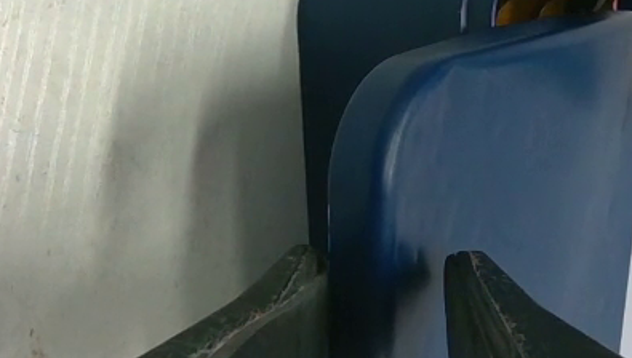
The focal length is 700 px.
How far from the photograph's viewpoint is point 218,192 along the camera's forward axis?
0.181 metres

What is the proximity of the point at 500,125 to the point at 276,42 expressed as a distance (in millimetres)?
71

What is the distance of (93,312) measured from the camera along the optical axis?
0.153 meters

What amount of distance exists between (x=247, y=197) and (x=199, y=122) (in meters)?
0.027

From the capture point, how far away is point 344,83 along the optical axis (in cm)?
19.1

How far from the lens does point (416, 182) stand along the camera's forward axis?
0.126 m

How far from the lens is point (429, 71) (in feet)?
0.422

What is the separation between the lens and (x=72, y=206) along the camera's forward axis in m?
0.147

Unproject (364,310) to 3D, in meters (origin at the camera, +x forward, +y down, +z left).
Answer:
(0.127, 0.024, -0.009)

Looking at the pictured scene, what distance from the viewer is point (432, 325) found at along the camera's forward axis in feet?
0.455

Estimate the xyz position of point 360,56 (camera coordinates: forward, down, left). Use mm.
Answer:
(186, -33, -13)

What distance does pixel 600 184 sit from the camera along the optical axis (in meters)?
0.218

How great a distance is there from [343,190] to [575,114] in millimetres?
94

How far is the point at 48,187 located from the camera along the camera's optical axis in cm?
14.2

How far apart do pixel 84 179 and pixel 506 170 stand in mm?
91

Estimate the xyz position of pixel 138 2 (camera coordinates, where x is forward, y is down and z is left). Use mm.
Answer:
(155, -38, 37)

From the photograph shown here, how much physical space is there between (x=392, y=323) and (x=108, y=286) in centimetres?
6.5

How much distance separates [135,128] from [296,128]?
5.7cm
